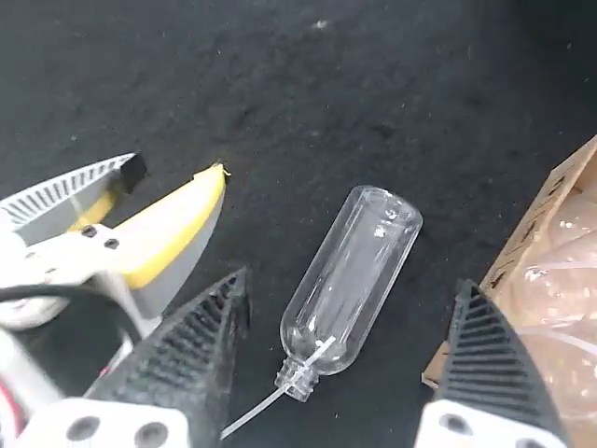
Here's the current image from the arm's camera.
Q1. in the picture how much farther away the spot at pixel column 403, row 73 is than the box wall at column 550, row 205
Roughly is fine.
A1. Roughly 70 millimeters.

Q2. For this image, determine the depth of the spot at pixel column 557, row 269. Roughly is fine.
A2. Roughly 236 millimeters.

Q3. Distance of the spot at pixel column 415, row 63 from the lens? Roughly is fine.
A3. Roughly 281 millimeters.

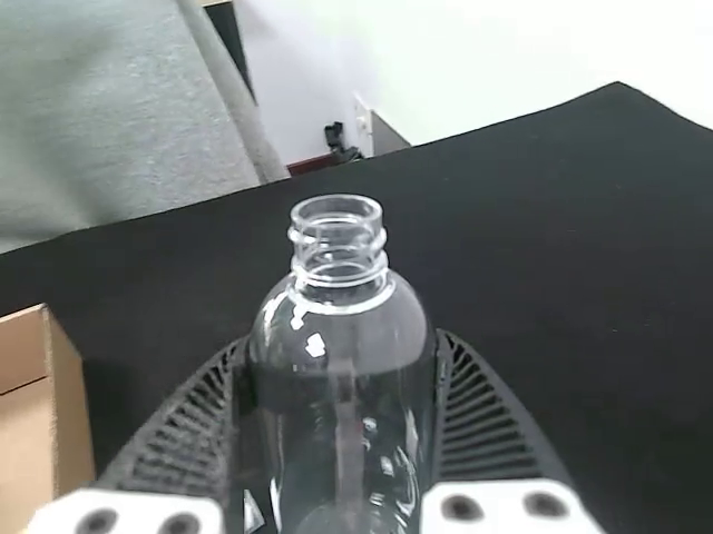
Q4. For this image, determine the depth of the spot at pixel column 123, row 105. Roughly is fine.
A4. Roughly 422 millimeters.

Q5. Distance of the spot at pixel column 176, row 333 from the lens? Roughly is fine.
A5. Roughly 338 millimeters.

